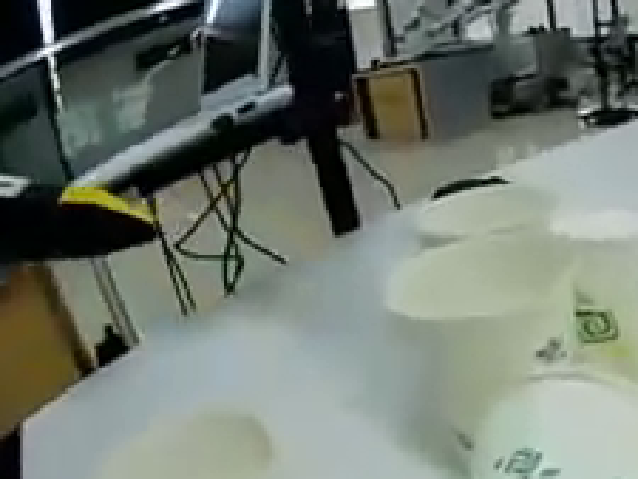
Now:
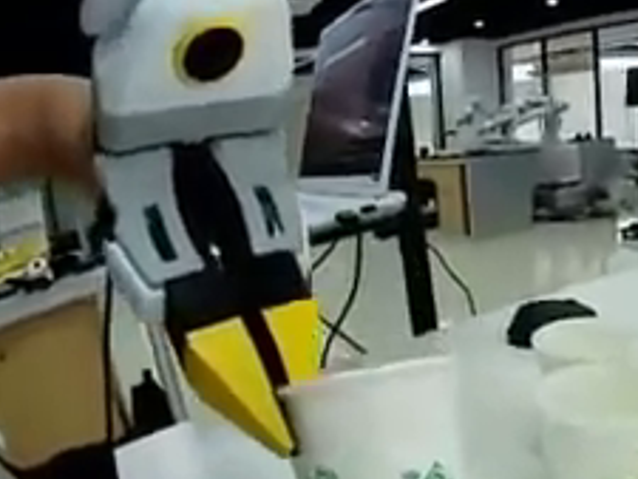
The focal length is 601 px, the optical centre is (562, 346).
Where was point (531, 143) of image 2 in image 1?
[483, 40]
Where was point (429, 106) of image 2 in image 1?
[376, 17]
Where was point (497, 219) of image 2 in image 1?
[455, 120]
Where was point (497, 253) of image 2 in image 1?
[457, 154]
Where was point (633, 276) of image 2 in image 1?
[574, 150]
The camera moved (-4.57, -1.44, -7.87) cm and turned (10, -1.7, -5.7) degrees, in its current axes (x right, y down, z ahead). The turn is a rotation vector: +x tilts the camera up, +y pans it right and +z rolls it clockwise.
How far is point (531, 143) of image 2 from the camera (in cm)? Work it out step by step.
In image 1: (483, 40)
Lens distortion: too large to triangulate
Depth by eye ≈ 481.3 cm
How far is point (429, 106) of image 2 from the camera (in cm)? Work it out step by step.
In image 1: (376, 17)
Lens distortion: too large to triangulate
Depth by eye ≈ 525.1 cm
